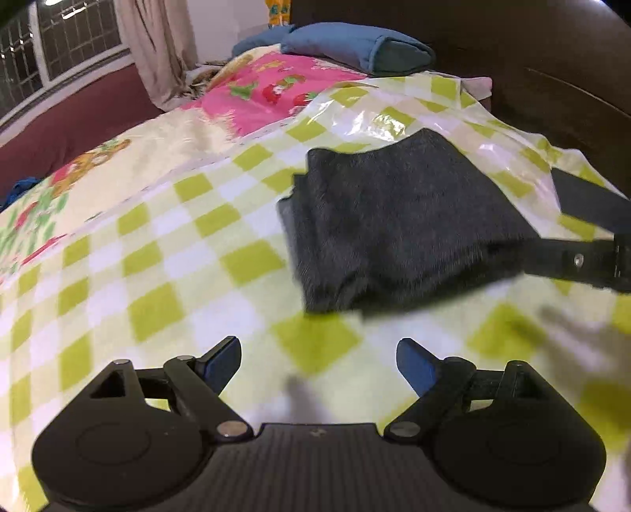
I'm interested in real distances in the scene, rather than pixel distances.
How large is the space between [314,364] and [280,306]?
0.064 metres

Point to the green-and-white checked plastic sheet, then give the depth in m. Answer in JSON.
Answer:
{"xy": [170, 252], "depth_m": 0.324}

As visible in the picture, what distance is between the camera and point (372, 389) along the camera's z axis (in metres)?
0.192

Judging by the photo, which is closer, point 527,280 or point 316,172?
point 527,280

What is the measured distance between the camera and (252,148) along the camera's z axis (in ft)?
1.557

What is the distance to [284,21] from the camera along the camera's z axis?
1.000 metres

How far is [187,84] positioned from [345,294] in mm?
1967

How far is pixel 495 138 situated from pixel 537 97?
23.5 cm

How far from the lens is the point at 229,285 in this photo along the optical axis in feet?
0.899

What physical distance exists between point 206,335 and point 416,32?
0.815 meters

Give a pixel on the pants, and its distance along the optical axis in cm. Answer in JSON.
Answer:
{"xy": [398, 225], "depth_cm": 25.5}

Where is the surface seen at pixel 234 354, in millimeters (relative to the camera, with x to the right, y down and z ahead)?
(-39, 38, 131)

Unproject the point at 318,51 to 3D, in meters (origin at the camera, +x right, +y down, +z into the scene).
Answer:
(0.003, -0.503, 0.530)

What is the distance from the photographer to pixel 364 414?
0.179m

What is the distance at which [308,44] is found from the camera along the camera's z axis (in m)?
0.538

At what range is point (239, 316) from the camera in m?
0.244

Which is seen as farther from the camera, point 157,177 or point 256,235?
point 157,177

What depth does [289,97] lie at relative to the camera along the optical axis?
20.36 inches

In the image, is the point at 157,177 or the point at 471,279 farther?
the point at 157,177
